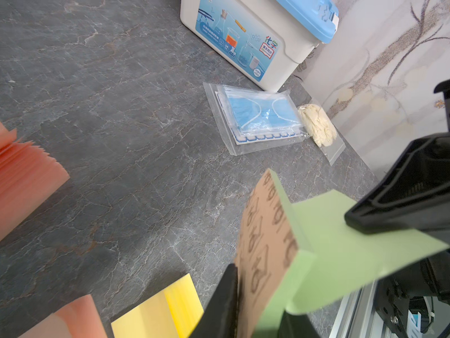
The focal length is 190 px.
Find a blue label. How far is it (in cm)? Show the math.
Pixel: (229, 27)
Edges: (221, 51), (251, 14)
Apparent size = sqrt((251 - 221)^2 + (51 - 14)^2) = 48 px
Real size: about 9.6 cm
Depth = focal length * real size / apparent size = 190 * 9.6 / 48 = 38.0 cm
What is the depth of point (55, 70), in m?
0.254
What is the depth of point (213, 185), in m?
0.292
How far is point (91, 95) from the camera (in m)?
0.262
